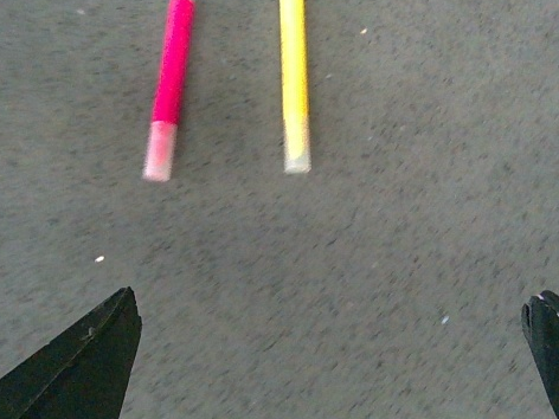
Query: please estimate depth for the point at (412, 17)
Answer in inches. Roughly is fine.
Result: 13 in
Query: What's the camera's distance to the pink pen at (172, 75) (inches)? Roughly is fine.
Result: 12 in
Query: What's the camera's distance to the point at (499, 155) (inches)? Roughly is fine.
Result: 12 in
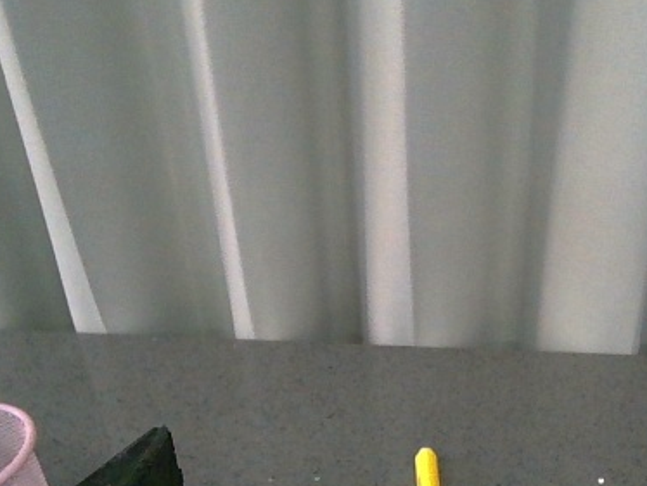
Query: please estimate depth for the point at (576, 334)
Answer in inches. Roughly is fine.
Result: 24 in
Query: What's the camera's distance to the point at (329, 433) (inches)? Roughly is fine.
Result: 21 in
Query: What's the camera's distance to the point at (379, 319) (inches)? Roughly is fine.
Result: 25 in
